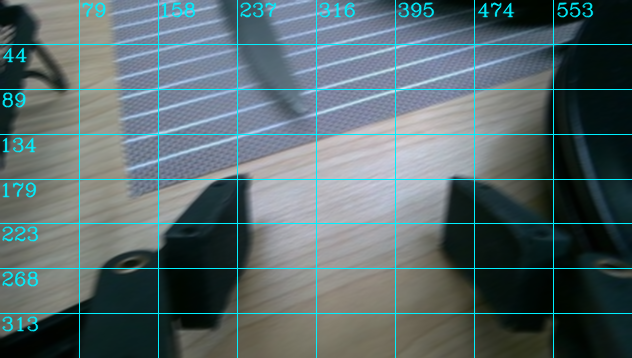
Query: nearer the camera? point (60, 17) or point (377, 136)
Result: point (377, 136)
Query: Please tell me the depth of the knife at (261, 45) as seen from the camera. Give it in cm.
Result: 14.3 centimeters
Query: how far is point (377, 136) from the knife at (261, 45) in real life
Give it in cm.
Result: 6.7 centimeters
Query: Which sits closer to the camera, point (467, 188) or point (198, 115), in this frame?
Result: point (467, 188)
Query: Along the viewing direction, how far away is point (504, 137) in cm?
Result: 12.6 centimeters
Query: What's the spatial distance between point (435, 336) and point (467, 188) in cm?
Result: 4.3 centimeters
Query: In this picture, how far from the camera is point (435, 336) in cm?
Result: 9.0 centimeters
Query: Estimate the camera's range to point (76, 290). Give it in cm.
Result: 9.6 centimeters
